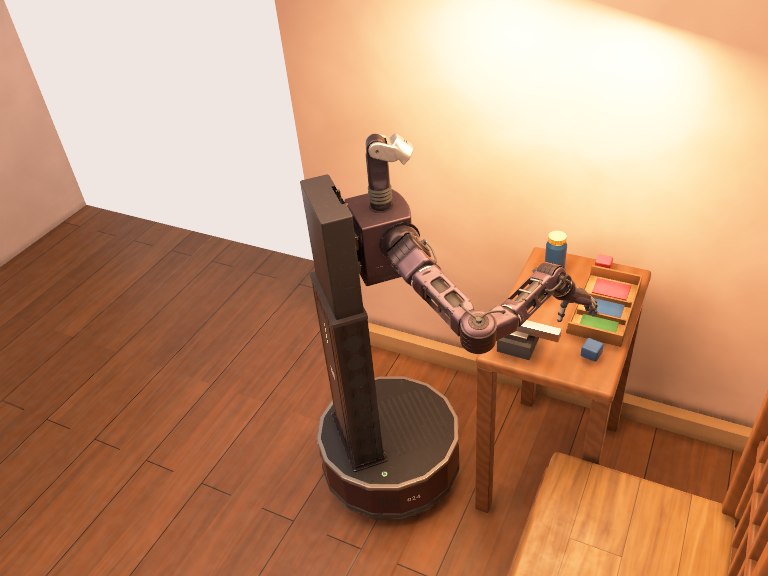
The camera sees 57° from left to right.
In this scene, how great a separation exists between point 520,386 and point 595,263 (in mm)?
844

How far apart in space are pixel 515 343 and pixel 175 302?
214.4cm

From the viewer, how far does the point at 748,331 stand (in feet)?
8.00

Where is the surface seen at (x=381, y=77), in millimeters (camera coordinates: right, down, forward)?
(-9, -733, 2470)

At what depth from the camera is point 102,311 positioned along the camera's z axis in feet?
11.88

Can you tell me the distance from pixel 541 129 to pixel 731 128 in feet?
1.84

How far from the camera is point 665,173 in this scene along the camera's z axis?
7.305ft

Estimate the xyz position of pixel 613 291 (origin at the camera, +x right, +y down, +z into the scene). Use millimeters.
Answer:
(728, 11, 2251)

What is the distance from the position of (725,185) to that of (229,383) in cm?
213.0

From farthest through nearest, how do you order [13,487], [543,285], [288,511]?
[13,487] → [288,511] → [543,285]

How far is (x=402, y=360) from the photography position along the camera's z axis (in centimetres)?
319.4

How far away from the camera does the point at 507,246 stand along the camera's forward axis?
2.68 m

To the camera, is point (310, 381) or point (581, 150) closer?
point (581, 150)

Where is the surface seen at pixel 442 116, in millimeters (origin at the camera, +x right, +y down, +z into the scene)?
(203, -594, 2457)

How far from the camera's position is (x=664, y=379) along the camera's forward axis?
8.960 ft

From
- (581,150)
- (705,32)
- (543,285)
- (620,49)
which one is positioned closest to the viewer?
(543,285)

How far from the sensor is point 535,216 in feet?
8.33

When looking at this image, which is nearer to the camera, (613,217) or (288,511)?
(613,217)

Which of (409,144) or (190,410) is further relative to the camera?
(190,410)

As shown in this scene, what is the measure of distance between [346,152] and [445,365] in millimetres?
1040

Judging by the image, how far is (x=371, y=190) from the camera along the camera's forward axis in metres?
1.94

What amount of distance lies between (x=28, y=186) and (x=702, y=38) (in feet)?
11.73

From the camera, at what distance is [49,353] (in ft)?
11.17
